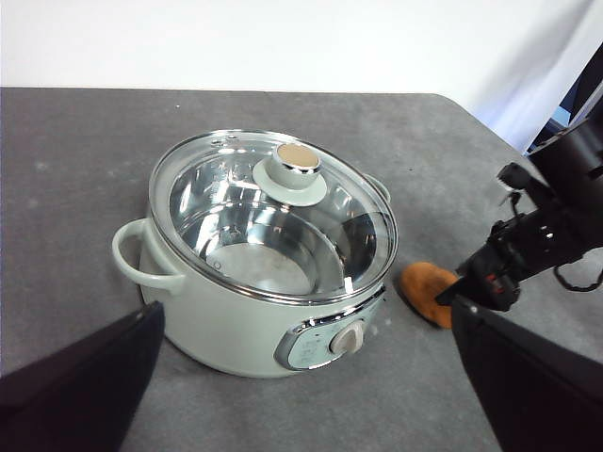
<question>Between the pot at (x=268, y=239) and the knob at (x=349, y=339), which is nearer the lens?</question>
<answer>knob</answer>
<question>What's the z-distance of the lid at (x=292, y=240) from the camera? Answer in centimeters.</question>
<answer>53</answer>
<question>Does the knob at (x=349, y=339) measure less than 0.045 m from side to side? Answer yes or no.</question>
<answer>yes</answer>
